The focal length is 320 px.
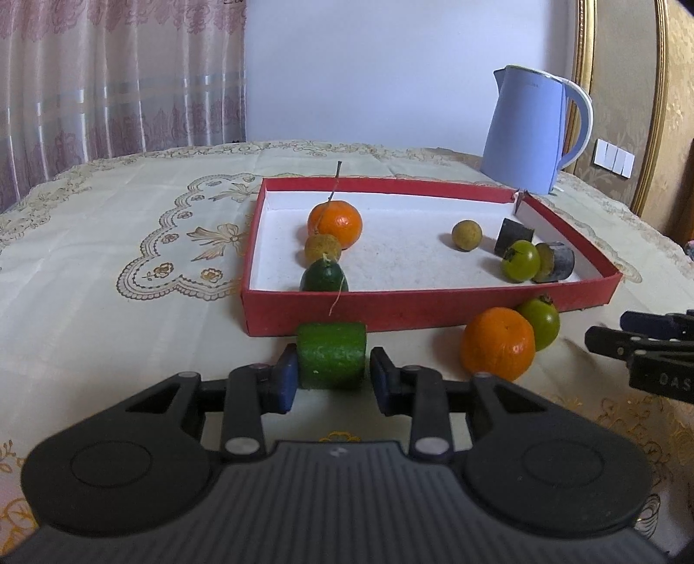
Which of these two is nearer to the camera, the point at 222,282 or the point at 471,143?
the point at 222,282

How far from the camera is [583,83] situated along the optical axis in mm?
649

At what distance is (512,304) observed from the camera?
18.5 centimetres

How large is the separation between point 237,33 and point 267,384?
4.540ft

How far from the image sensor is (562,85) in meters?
0.39

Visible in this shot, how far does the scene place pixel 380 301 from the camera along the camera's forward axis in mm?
169

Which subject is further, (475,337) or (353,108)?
(353,108)

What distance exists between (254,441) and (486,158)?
61.8cm

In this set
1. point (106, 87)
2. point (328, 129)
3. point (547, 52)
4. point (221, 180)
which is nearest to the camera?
point (221, 180)

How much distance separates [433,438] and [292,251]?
211 millimetres

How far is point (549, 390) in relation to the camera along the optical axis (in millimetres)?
152

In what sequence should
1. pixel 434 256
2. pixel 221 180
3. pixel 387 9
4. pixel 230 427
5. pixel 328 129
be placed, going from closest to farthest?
1. pixel 230 427
2. pixel 434 256
3. pixel 221 180
4. pixel 387 9
5. pixel 328 129

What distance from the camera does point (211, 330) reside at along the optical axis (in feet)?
0.59

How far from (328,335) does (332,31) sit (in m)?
1.21

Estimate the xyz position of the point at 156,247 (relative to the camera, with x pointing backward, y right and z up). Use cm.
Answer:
(-25.6, -16.2, 2.5)

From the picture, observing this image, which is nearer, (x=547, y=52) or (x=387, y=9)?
(x=547, y=52)

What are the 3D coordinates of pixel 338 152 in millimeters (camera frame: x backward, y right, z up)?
(-552, 0, 220)

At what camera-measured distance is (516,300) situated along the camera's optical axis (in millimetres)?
183

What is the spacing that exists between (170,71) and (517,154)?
3.320 ft

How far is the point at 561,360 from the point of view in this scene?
6.79 inches

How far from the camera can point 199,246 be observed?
259 mm

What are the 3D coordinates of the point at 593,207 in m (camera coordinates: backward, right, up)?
(-0.494, 0.518, 0.139)

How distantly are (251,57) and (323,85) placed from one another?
33.7 centimetres
